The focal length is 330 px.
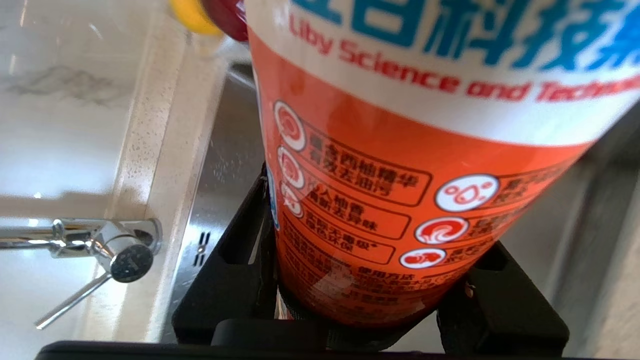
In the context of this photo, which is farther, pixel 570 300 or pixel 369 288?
pixel 570 300

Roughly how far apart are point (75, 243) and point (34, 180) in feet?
0.297

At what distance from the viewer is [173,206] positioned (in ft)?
1.399

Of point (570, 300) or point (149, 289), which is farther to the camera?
point (149, 289)

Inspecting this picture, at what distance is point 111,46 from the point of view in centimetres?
39.7

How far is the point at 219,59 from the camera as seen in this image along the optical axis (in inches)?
16.16

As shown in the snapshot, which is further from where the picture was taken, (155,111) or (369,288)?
(155,111)

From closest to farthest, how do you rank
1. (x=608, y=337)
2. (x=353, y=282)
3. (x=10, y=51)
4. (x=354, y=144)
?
(x=354, y=144), (x=353, y=282), (x=608, y=337), (x=10, y=51)

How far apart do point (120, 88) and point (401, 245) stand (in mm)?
469

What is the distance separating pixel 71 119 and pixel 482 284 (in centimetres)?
46.7

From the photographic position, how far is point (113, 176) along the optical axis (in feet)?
1.410

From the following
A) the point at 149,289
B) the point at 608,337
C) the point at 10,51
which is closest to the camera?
the point at 608,337

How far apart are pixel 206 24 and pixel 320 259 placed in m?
0.394

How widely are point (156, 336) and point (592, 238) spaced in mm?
481

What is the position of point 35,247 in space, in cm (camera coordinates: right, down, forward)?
(-30.4, 6.8, 34.1)

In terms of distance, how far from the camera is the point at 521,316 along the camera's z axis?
0.063 m

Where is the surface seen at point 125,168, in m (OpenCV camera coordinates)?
(-0.266, -0.021, 0.439)

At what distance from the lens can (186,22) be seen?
1.236 feet

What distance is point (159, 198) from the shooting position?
1.476 feet

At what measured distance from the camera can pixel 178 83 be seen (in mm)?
463

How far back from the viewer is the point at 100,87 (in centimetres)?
39.7

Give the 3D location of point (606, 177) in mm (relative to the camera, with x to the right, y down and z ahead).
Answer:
(171, -4, 193)
